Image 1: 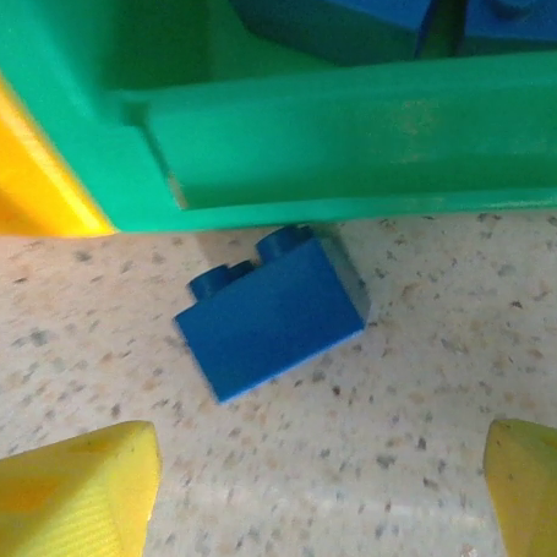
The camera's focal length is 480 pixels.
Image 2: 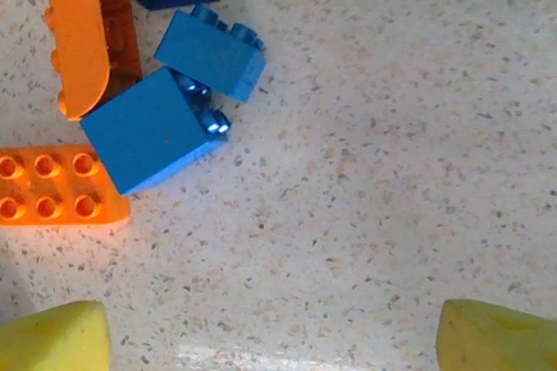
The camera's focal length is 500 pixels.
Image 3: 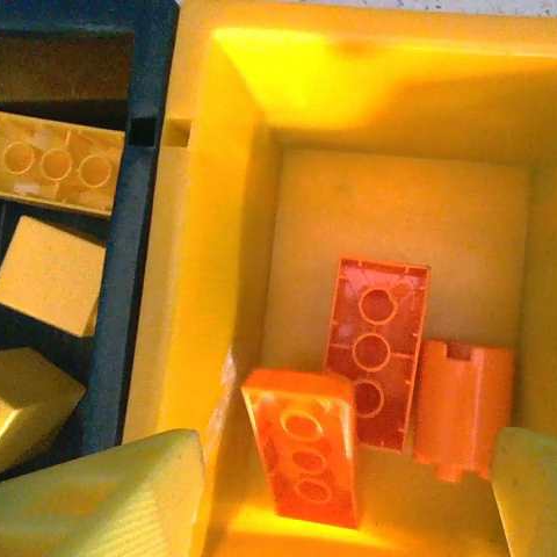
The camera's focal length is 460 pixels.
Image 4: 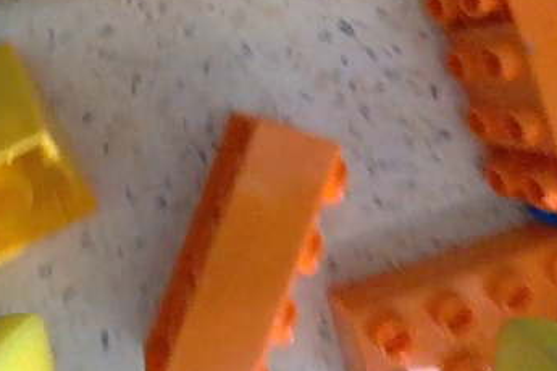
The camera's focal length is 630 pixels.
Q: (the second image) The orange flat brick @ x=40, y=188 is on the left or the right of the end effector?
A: left
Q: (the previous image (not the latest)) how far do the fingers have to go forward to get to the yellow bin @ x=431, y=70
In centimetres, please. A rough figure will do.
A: about 6cm
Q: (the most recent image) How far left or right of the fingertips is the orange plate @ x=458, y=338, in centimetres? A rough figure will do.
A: 4cm to the right
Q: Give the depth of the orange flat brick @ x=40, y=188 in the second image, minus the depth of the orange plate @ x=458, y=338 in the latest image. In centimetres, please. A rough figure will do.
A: 5cm
